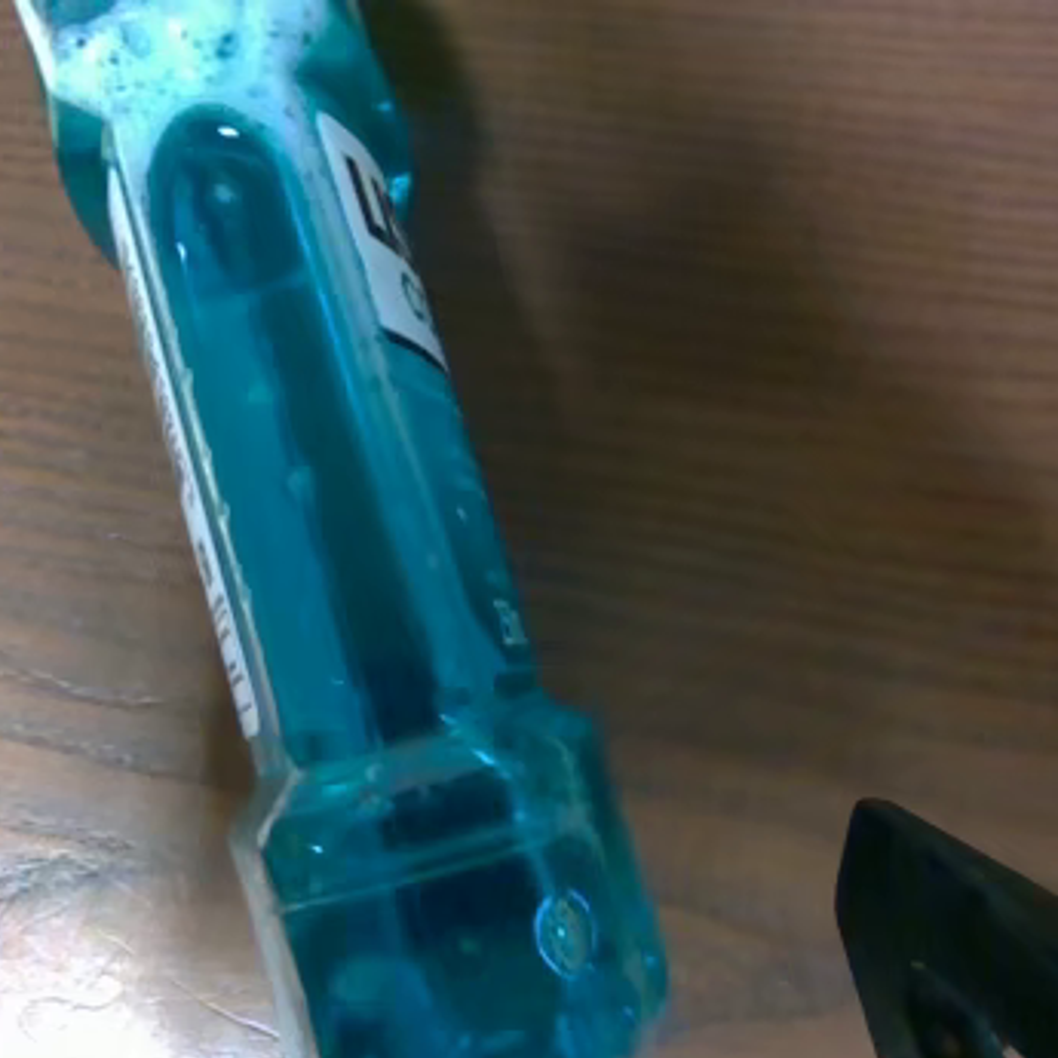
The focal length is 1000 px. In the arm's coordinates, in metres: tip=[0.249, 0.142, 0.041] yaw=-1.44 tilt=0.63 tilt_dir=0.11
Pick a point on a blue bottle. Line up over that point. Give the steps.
Blue bottle: pixel (452, 915)
Where the gripper would land: (384, 913)
Offset right in the picture ≈ 0.005 m
Offset up in the picture ≈ 0.001 m
Picture right, in the arm's axes = (cos(yaw), sin(yaw)) = (cos(-1.44), sin(-1.44)) = (0.130, -0.991)
Picture up, in the arm's axes = (-sin(yaw), cos(yaw)) = (0.991, 0.130)
Move = offset right × picture right + offset up × picture up = 0.005 × (0.130, -0.991) + 0.001 × (0.991, 0.130) = (0.002, -0.005) m
Goal = tip + move = (0.249, 0.142) + (0.002, -0.005) = (0.251, 0.137) m
Length of the move = √(0.002² + (-0.005)²) = 0.005 m
Lined up before the move (within 0.02 m)? 0.005 < 0.02, so yes
